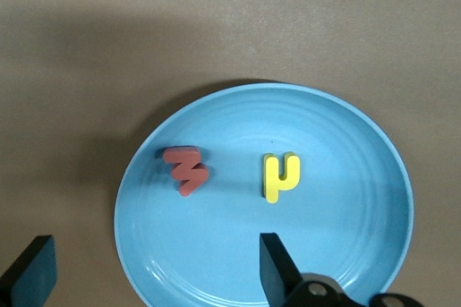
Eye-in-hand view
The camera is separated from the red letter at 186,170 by 23 cm.
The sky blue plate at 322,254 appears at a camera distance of 25 cm.
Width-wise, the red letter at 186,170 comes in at 2 cm.
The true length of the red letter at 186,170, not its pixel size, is 3 cm.
